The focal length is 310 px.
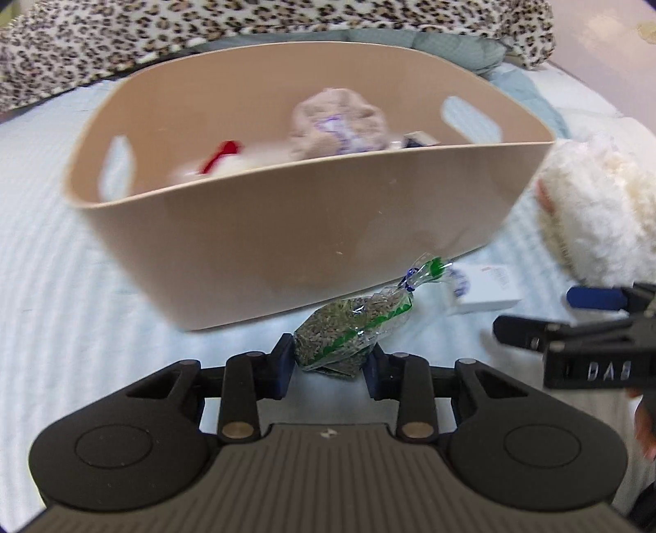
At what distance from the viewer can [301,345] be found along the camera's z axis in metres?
0.13

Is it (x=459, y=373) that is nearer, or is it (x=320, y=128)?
(x=459, y=373)

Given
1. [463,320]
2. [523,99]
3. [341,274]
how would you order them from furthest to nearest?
[523,99] > [463,320] > [341,274]

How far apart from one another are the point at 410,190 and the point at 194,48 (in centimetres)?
56.0

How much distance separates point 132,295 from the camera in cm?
17.8

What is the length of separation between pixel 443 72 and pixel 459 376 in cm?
28.3

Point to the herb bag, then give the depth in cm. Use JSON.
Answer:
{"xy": [353, 328], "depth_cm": 12.5}

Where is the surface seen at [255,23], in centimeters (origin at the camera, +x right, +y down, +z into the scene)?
(-12.9, -42.7, 39.8)

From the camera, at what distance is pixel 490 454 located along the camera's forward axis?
47mm

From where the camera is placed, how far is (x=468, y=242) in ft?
0.67

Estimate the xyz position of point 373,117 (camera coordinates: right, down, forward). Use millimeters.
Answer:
(39, -133, 248)

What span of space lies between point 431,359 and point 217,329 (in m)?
0.13

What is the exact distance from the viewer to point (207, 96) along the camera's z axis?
223 millimetres

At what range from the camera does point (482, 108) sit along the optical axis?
0.22 m

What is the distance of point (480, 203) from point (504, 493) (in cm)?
15.8

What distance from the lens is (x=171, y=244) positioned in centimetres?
10.1

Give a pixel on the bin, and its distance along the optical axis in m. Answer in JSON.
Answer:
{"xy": [287, 230], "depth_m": 0.116}

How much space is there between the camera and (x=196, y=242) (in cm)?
10.4

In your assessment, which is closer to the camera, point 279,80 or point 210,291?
point 210,291
